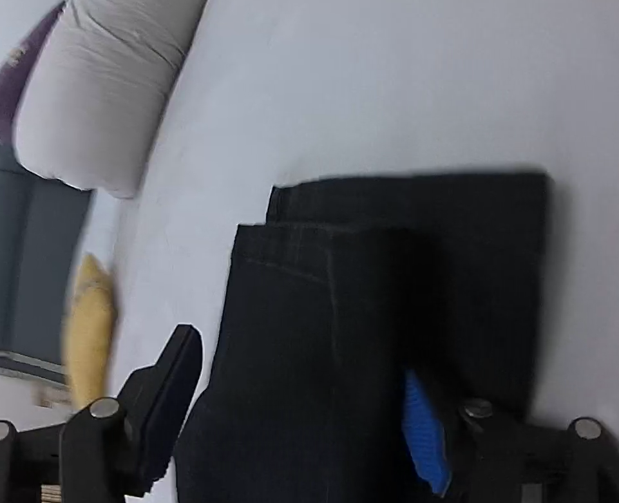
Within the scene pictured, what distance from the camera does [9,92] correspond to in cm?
82.1

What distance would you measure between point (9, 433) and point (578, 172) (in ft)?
0.561

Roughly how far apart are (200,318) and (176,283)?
11.6 centimetres

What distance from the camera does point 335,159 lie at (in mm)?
230

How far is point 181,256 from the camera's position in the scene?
46.6 cm

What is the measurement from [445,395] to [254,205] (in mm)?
248

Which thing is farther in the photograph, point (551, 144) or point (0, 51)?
point (0, 51)

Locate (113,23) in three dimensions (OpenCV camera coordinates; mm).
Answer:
(-484, -564, 776)

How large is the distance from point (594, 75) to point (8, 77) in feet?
4.161

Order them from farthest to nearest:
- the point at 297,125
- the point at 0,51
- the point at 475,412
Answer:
the point at 0,51 > the point at 297,125 > the point at 475,412

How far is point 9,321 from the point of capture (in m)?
1.504

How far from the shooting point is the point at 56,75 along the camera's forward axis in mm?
772

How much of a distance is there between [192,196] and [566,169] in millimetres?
438

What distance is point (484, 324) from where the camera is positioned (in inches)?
4.33

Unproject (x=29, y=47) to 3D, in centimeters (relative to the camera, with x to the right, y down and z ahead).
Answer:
(-80.6, -57.9, 81.7)

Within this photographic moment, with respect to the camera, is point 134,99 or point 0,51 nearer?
point 134,99

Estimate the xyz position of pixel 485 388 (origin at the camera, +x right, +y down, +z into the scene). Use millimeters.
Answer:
(51, 40, 102)

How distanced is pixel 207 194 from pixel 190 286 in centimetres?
10.5

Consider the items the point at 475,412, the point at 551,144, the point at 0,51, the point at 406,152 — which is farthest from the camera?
the point at 0,51

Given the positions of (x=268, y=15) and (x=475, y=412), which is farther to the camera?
(x=268, y=15)

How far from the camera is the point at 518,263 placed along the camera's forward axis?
107 mm

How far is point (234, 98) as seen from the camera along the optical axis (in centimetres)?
42.6

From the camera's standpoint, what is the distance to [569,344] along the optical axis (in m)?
0.100
